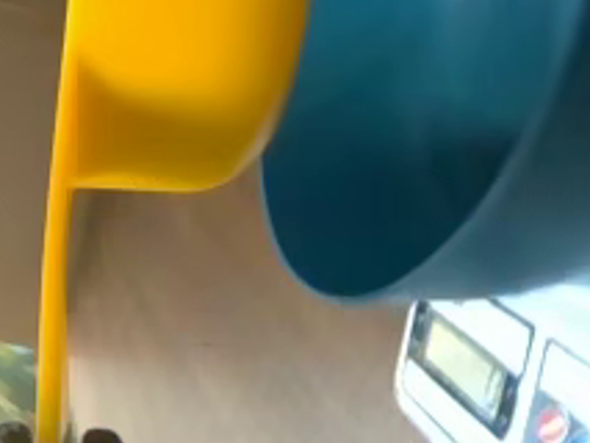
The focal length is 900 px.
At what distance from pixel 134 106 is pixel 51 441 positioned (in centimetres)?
5.0

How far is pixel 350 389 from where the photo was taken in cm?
44.9

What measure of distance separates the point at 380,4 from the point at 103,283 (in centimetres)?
65.1

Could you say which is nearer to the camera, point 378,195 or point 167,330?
point 378,195

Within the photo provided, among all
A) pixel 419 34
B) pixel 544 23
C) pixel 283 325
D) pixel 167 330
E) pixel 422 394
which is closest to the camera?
pixel 544 23

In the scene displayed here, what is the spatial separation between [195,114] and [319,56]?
0.716 ft

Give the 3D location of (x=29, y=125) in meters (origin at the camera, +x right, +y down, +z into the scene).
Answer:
(-0.311, -0.111, 1.024)

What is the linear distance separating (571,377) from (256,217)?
0.322 meters

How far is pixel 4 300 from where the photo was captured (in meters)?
1.079

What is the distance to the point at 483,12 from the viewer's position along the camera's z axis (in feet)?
1.090

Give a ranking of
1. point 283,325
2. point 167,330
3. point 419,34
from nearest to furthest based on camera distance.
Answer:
1. point 419,34
2. point 283,325
3. point 167,330

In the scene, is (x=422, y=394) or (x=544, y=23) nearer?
(x=544, y=23)

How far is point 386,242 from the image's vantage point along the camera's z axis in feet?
1.003

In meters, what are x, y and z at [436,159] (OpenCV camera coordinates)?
(0.046, -0.022, 0.332)

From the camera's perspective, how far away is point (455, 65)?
0.337 m

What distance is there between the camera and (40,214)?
106.2 centimetres

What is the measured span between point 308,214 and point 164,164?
182 millimetres

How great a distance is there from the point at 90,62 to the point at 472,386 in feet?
0.825

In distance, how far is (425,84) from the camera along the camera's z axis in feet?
1.117

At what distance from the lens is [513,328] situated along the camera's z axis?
0.321m

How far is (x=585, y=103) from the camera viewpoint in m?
0.196

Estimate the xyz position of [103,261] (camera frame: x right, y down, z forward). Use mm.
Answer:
(-203, 44, 950)

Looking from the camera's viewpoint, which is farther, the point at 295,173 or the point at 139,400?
the point at 139,400
